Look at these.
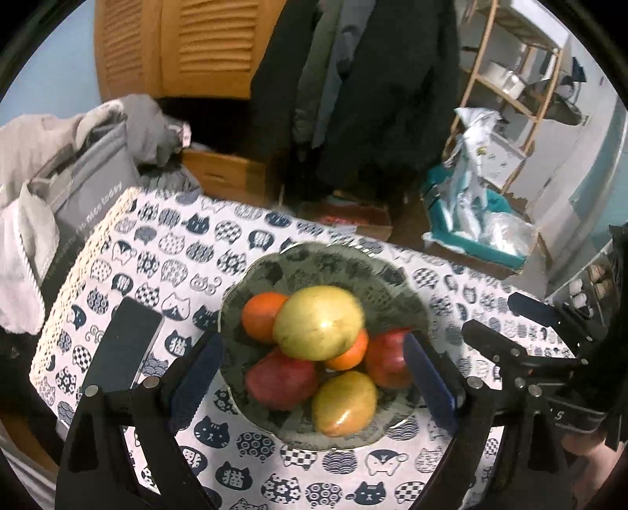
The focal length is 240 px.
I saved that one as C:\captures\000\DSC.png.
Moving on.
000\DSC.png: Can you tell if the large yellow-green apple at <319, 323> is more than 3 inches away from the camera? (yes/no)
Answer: yes
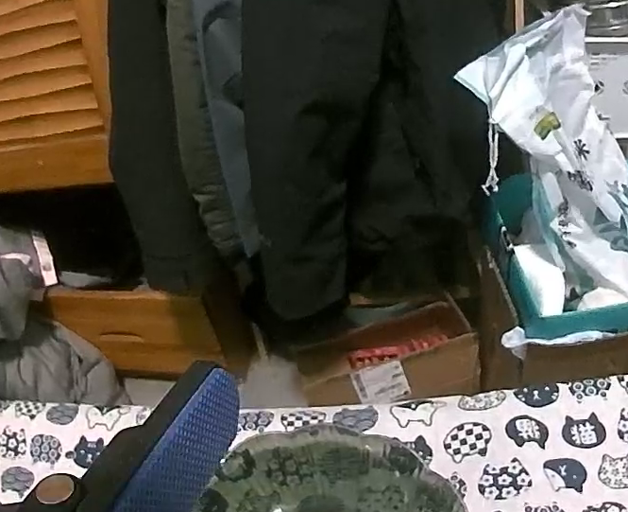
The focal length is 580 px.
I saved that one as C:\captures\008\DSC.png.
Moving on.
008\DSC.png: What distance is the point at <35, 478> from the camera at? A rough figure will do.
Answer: Close to 20 inches.
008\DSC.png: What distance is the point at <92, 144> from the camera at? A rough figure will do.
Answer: 31 inches.
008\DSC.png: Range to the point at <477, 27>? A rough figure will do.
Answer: Estimated at 25 inches.
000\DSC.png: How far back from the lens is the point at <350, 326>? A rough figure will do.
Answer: Its depth is about 8 inches.
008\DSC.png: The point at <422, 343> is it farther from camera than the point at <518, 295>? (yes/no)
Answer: yes
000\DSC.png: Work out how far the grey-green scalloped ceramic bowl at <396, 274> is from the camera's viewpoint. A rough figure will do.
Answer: I'd estimate 14 inches.
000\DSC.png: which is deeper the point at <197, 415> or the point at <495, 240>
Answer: The point at <495, 240> is further away.
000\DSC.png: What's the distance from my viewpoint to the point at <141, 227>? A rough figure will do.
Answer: 12 inches, roughly.
